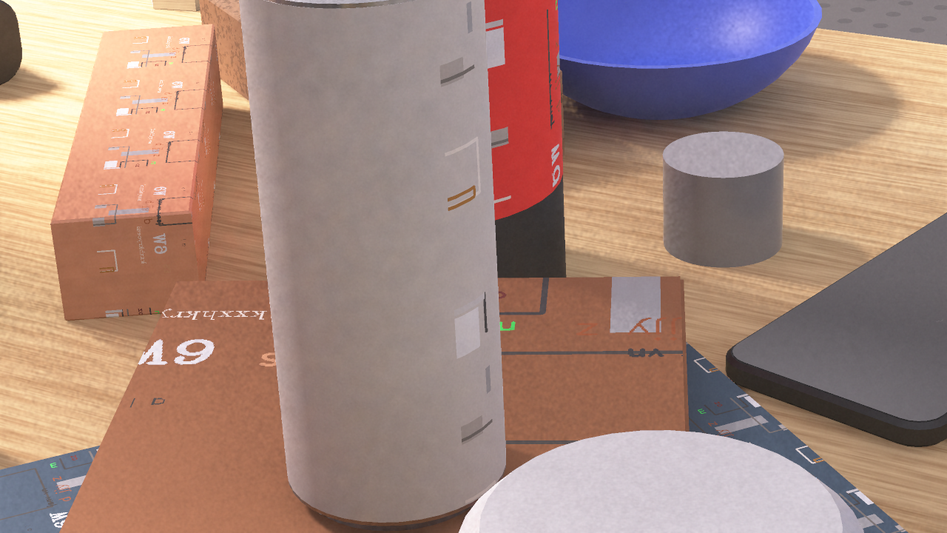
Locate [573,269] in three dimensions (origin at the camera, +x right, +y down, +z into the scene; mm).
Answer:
(34, 1, 694)

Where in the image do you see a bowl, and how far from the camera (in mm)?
(678, 44), 870 mm

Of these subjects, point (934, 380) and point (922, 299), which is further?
point (922, 299)

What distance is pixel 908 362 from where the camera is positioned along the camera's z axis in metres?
0.607

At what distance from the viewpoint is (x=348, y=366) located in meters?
0.456

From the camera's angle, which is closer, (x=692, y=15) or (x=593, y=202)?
(x=593, y=202)

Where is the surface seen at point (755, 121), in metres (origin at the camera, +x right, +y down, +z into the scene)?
(0.111, -0.057, 0.806)

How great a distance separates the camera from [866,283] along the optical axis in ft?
2.150

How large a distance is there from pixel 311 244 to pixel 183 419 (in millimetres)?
104

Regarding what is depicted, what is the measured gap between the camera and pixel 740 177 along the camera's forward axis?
676 mm

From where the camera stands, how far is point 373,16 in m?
0.420

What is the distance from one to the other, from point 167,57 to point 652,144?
0.629 feet

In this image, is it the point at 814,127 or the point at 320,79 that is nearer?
the point at 320,79

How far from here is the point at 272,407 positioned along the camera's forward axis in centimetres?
53.4

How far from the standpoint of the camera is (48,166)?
2.623 feet

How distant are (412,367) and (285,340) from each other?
0.031 m

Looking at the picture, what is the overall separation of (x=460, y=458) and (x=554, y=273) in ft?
0.660

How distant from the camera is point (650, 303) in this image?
1.896 feet
